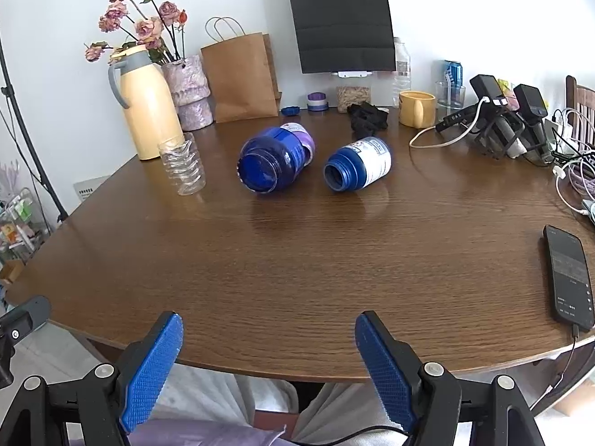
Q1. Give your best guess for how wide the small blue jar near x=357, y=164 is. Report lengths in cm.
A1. 6.1 cm.

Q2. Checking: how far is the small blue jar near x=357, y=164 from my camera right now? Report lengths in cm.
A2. 34.0 cm.

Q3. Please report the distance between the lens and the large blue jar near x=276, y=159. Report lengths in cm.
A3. 36.1 cm.

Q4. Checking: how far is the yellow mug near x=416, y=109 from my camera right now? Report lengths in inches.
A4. 20.0 in.

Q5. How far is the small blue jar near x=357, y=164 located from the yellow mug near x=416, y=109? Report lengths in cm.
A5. 33.0 cm.

